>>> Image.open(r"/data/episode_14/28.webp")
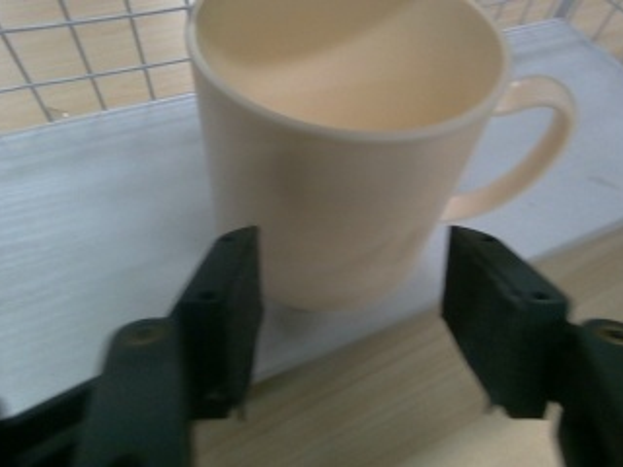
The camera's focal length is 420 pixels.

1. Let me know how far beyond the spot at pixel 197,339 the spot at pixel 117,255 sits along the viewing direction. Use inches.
about 3.9 in
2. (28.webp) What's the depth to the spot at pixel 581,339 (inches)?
about 2.6 in
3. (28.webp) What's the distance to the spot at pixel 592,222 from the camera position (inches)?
about 7.9 in
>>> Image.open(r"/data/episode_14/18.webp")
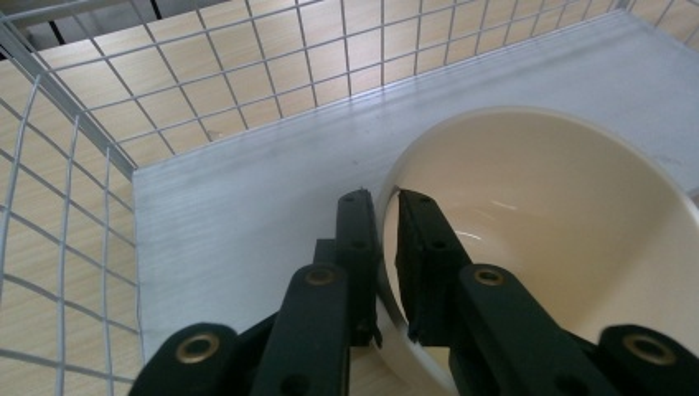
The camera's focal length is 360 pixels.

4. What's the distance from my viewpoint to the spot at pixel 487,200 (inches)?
about 6.8 in
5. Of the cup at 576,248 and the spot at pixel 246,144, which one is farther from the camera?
the spot at pixel 246,144
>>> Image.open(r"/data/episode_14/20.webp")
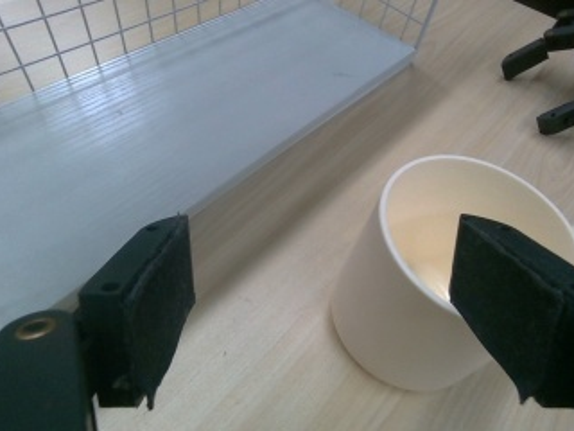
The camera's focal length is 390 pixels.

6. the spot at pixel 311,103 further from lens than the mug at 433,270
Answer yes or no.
yes
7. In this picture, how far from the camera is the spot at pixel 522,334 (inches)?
about 2.9 in
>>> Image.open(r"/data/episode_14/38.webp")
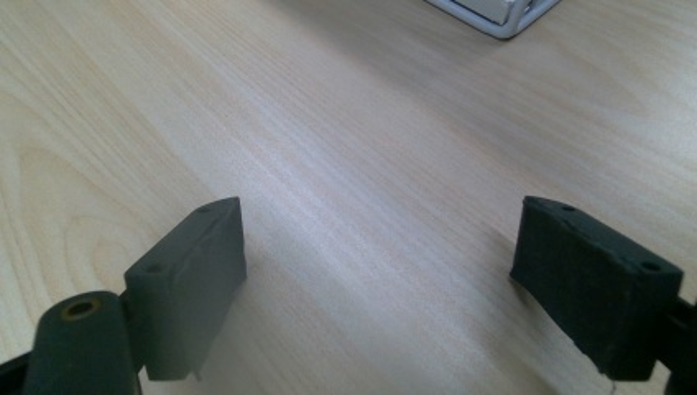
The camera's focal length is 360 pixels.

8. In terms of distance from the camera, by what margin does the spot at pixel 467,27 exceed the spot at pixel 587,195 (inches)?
about 1.6 in
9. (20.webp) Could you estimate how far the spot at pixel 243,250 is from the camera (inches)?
about 9.3 in
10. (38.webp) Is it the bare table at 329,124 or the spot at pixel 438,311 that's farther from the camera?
the bare table at 329,124
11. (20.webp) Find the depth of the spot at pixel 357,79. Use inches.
about 13.1 in
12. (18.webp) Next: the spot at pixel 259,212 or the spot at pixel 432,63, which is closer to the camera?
the spot at pixel 259,212
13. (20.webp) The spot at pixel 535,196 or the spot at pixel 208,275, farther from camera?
the spot at pixel 208,275
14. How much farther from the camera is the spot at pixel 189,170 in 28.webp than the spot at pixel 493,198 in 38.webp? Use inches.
3.3 in
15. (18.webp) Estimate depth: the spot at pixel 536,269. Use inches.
about 6.8 in
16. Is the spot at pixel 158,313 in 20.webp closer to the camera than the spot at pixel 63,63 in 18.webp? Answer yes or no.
yes
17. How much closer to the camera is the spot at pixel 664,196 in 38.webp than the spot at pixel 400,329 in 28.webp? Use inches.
2.5 in
